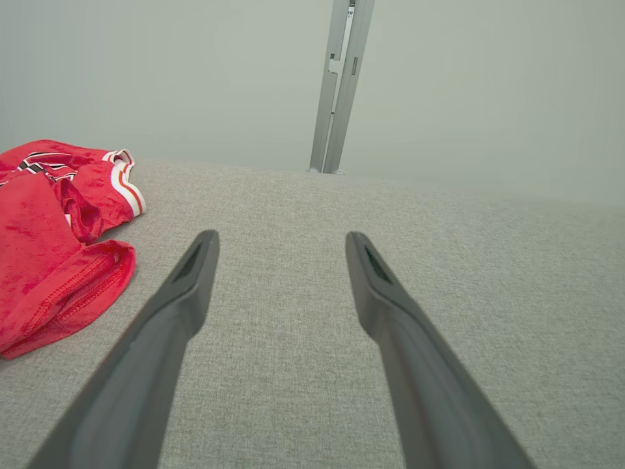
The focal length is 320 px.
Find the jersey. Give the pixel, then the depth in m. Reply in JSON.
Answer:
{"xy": [11, 260], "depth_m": 0.183}

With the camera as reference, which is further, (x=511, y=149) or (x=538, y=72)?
(x=511, y=149)

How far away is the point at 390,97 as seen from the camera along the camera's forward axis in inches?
28.86

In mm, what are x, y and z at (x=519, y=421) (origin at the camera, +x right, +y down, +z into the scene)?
(124, 112, 205)

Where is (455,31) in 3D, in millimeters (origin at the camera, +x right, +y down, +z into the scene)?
(295, -420, 672)

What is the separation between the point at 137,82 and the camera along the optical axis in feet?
2.130

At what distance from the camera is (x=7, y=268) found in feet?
0.593

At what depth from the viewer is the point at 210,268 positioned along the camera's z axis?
91 millimetres

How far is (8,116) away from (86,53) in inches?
10.53

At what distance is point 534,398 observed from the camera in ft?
0.715

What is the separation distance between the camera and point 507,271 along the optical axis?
0.318 metres

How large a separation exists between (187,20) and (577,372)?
0.773m

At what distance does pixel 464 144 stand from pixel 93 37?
34.61 inches

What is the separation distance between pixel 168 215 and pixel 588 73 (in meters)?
0.952

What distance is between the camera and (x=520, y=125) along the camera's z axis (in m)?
0.808

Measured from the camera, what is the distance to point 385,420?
0.191 meters

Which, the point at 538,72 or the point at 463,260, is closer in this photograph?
the point at 463,260
